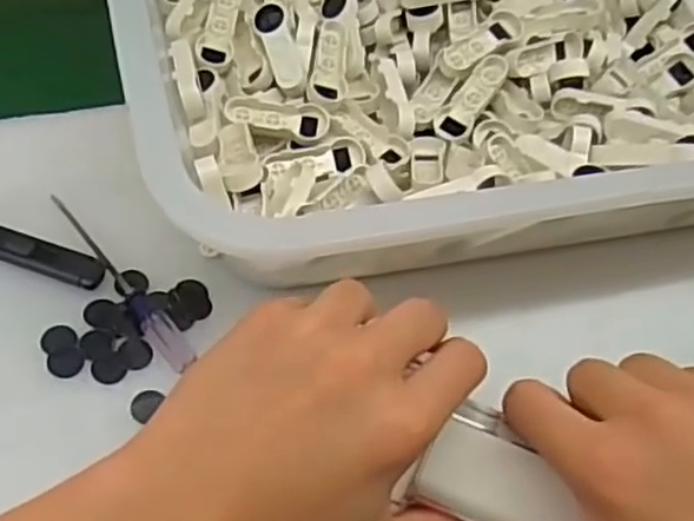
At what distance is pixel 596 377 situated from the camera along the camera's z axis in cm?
28.8

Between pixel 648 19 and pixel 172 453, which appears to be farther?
pixel 648 19

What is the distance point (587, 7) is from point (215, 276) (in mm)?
243

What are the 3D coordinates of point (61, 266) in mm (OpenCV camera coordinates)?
(-127, 3, 342)

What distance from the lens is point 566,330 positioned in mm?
384

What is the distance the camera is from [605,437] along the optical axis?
0.847ft

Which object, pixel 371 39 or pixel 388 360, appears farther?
pixel 371 39

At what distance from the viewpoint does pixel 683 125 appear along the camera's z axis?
0.395 meters

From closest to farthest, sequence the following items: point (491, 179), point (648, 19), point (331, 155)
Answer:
point (491, 179) → point (331, 155) → point (648, 19)

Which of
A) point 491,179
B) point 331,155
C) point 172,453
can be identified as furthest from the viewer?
point 331,155

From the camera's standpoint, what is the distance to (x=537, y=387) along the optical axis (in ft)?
0.938

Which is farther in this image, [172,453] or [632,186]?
[632,186]

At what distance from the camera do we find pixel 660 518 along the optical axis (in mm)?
248

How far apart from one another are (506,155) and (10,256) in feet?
0.766

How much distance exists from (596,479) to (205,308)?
17.9cm

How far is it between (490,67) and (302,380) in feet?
0.742

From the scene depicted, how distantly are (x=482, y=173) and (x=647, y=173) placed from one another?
0.245 ft

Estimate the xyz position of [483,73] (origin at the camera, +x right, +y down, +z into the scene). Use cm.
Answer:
(6.8, -9.3, 40.5)

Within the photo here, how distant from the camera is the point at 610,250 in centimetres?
41.1

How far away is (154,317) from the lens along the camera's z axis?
33.9cm

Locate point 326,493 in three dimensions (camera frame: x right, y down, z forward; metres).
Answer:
(-0.006, 0.070, 0.237)

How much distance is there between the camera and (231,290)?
362mm

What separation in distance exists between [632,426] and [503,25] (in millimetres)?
239
